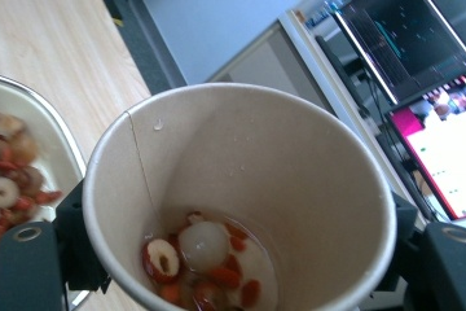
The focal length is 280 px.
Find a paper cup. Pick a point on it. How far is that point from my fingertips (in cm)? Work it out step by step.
Where the fingertips would meet: at (219, 171), depth ≈ 11.2 cm
Paper cup: at (240, 195), depth ≈ 12.9 cm
Forward = object depth − fingertip depth = 12.9 − 11.2 = 1.7 cm
Right of the fingertips ≈ 1.1 cm
Down from the fingertips ≈ 1.1 cm
Total distance = √(forward² + right² + down²) = √(1.7² + 1.1² + 1.1²) = 2.3 cm
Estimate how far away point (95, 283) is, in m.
0.077
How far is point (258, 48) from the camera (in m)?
1.405
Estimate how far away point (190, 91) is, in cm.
9.5
